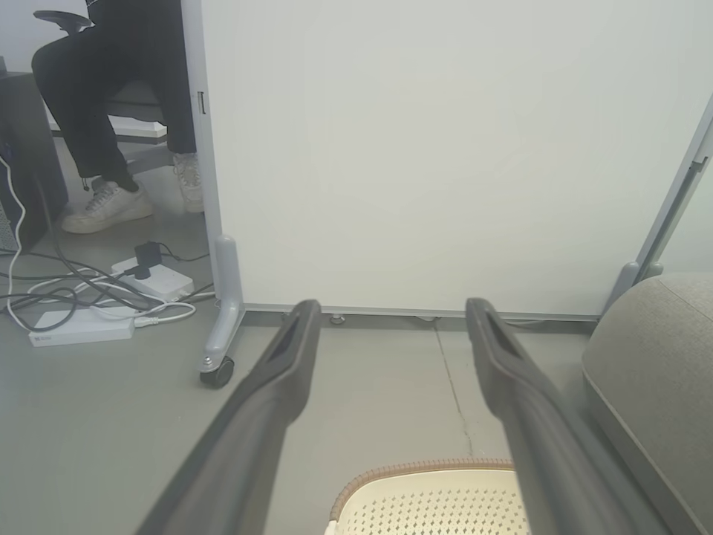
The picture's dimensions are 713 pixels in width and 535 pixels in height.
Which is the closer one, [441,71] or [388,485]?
[388,485]

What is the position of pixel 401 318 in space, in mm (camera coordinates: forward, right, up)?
(902, 111, -126)

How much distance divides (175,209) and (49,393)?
2.959ft

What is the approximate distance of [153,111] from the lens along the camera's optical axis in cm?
110.8

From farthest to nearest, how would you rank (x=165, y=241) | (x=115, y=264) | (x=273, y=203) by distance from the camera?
(x=165, y=241) > (x=115, y=264) > (x=273, y=203)

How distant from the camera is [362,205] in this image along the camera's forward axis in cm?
70.0

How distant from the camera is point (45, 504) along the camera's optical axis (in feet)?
1.667

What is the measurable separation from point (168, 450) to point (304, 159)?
0.510 metres

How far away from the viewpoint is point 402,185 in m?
0.682

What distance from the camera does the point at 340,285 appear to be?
0.796 meters

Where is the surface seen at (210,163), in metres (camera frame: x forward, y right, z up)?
(0.649, -0.249, 0.178)

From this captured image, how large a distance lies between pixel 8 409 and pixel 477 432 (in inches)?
30.62

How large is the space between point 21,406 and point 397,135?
77.4 centimetres

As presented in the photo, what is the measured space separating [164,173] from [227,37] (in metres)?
1.363

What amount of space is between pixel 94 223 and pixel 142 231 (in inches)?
5.41

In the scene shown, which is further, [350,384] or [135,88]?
[135,88]

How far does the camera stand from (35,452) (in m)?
0.569

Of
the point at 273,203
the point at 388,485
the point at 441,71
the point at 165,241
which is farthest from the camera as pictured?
the point at 165,241

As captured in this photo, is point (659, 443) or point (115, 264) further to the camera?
point (115, 264)

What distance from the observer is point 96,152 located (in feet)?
3.634

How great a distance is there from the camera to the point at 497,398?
7.6 centimetres

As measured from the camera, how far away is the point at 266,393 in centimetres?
7.5

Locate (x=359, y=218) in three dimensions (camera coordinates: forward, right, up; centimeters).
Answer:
(71.5, 0.5, 9.5)
